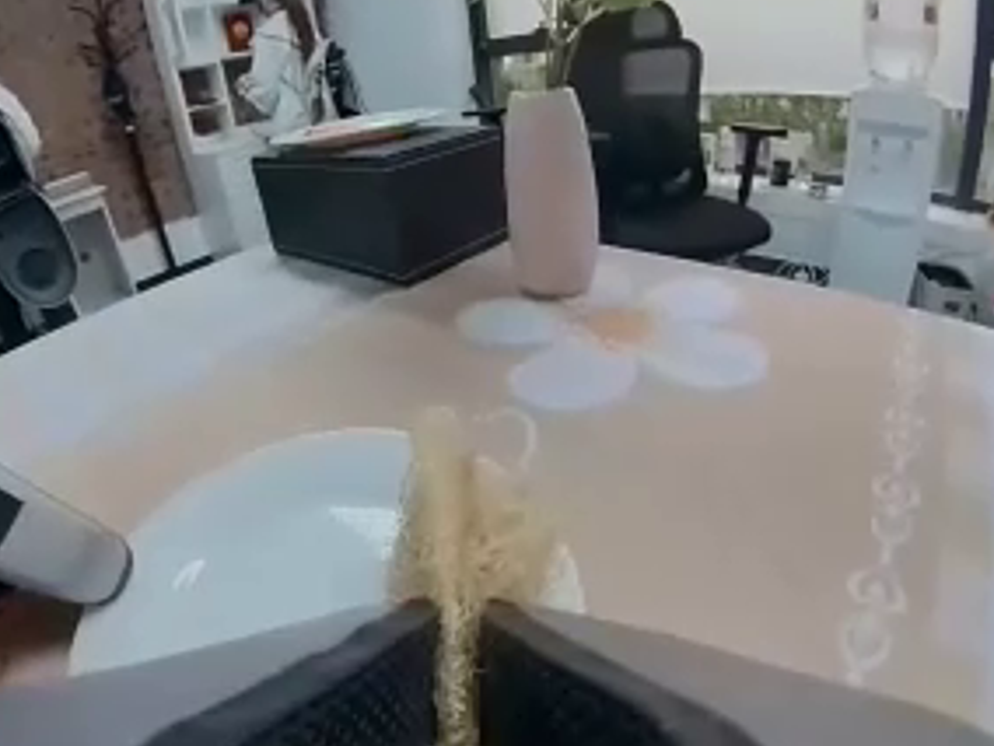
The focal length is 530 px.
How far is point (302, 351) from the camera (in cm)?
31.0
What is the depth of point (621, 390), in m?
0.238
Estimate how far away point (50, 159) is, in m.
2.254
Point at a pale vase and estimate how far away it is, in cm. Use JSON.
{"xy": [544, 134], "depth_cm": 28.9}
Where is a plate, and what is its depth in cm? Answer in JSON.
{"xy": [376, 127], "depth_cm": 38.8}
